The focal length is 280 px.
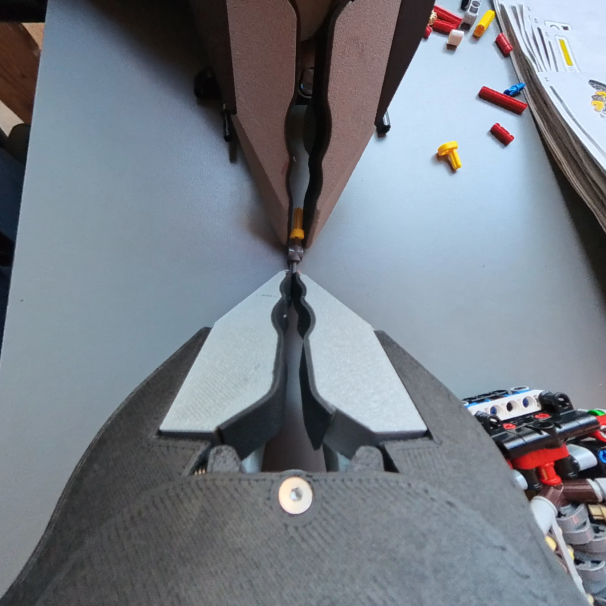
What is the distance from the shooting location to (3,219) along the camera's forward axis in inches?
6.74

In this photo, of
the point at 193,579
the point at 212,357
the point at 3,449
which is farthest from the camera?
the point at 3,449

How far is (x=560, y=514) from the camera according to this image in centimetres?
11.2

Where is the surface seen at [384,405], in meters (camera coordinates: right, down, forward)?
(0.020, 0.026, 0.071)

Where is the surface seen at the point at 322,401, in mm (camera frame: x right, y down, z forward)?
(5, 25, 71)

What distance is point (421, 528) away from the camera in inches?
1.83

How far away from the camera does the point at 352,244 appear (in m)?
0.16

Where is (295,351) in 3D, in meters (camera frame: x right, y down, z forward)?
(-0.004, 0.025, 0.145)

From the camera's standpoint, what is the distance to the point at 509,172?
180mm

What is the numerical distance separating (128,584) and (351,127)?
5.94 inches

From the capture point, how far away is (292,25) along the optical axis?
0.335 feet

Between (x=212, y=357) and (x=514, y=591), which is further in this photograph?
(x=212, y=357)

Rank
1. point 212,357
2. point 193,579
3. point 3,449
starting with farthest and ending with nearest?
point 3,449 → point 212,357 → point 193,579

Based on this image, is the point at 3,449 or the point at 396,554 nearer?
the point at 396,554

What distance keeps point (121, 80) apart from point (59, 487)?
23.3 cm

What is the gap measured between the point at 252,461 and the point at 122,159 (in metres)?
0.18

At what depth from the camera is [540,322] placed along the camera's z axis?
0.520 feet

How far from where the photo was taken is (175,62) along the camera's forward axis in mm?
182

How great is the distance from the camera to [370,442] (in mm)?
64

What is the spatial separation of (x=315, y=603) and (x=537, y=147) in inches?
9.98

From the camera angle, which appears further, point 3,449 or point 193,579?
point 3,449

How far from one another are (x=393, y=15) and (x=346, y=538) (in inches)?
6.31

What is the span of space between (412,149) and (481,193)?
50mm
